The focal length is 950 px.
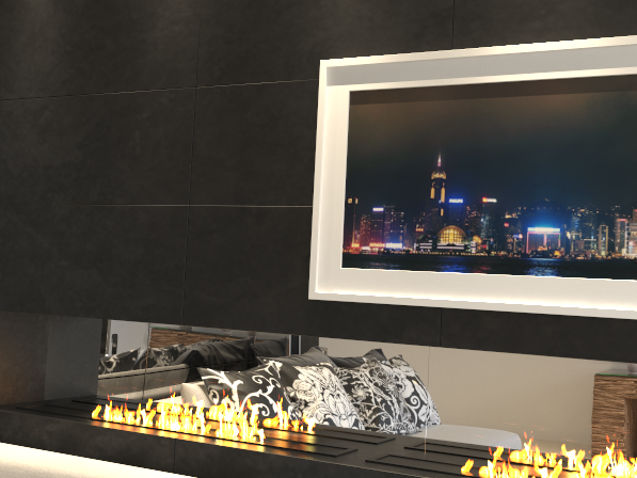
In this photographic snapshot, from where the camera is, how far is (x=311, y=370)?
3.57m

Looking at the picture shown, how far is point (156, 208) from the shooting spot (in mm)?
3476

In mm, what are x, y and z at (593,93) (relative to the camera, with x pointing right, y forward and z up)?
(799, 2798, 424)

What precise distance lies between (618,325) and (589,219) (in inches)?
12.3

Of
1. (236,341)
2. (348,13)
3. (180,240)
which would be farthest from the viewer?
(236,341)

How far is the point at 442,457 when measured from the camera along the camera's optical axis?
332 centimetres

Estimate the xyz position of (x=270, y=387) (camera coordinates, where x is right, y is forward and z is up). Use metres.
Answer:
(-0.19, 3.64, -0.57)

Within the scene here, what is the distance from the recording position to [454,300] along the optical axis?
2924mm

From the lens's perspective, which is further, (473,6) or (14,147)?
(14,147)

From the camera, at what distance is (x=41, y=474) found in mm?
3129

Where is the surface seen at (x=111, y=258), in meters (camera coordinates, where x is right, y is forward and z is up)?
(-0.79, 3.55, -0.08)

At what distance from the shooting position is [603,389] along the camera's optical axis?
310cm

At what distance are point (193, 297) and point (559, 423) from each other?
1311 millimetres

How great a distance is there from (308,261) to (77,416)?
4.05 ft

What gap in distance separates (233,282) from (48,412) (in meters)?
1.07

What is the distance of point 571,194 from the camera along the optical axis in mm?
2808

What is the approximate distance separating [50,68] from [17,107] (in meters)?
0.22

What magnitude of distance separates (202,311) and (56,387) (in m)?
1.13

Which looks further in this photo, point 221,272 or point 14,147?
point 14,147

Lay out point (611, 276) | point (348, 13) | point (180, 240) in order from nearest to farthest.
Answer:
point (611, 276)
point (348, 13)
point (180, 240)

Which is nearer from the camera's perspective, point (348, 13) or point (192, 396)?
point (348, 13)

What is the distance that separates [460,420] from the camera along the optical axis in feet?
10.8

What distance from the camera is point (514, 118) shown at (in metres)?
2.90
